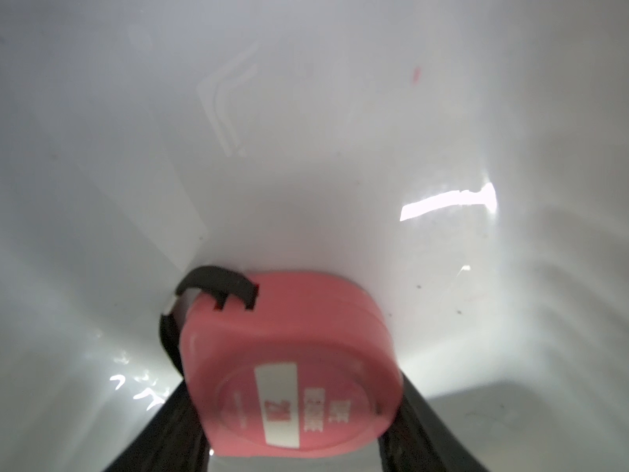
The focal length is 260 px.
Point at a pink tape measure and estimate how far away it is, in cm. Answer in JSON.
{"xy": [293, 377], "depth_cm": 6.4}
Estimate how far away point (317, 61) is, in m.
0.047
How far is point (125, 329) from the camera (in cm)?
9.0
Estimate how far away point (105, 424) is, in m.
0.098
